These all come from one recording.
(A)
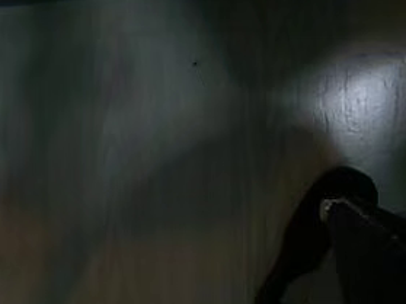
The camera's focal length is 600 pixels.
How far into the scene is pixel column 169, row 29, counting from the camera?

62.1 centimetres

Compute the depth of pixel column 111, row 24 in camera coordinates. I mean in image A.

62.0 centimetres

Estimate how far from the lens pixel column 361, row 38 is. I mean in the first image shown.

61.1 centimetres

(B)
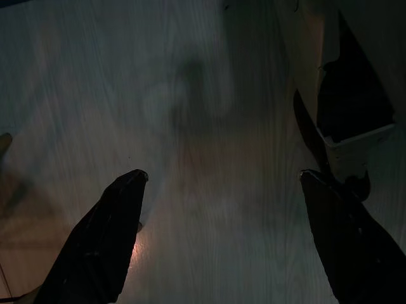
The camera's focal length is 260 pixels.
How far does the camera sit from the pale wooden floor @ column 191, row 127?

43.0 centimetres

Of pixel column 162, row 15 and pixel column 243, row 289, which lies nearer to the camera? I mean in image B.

pixel column 162, row 15

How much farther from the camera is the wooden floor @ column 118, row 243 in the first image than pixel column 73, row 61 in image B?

21.1 centimetres

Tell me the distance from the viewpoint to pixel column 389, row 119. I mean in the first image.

62.2 centimetres

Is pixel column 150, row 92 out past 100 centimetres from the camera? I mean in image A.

no

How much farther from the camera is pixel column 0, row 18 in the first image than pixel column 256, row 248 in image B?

16.8 centimetres

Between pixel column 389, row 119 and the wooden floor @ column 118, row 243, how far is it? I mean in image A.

30.9 centimetres

